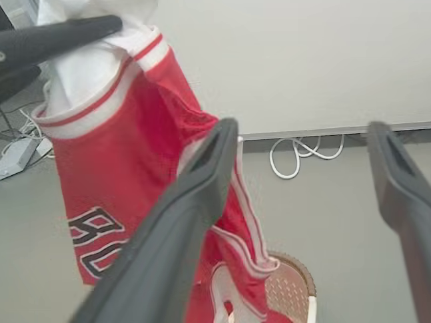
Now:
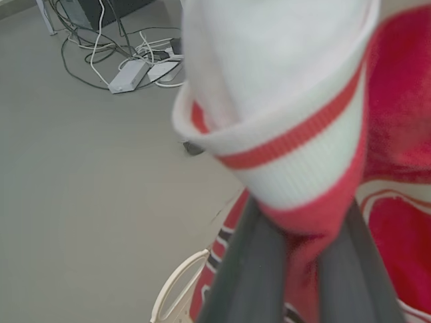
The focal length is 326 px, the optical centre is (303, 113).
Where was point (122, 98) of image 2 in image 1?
[12, 182]
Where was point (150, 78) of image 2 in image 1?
[39, 153]
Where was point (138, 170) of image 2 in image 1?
[41, 246]
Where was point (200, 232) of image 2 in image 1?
hidden
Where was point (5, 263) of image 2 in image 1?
out of view
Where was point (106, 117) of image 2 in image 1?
out of view
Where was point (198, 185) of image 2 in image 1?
hidden
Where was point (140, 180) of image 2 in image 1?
[44, 254]
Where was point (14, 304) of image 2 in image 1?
out of view
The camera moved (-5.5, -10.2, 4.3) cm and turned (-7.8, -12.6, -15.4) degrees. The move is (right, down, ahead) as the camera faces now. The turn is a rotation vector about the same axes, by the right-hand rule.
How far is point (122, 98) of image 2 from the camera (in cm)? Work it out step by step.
Match in image 1: (12, 182)
Lens distortion: too large to triangulate
Estimated depth: about 115.0 cm
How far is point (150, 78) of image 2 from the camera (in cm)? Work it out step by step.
Match in image 1: (39, 153)
Lens distortion: too large to triangulate
Estimated depth: about 123.2 cm
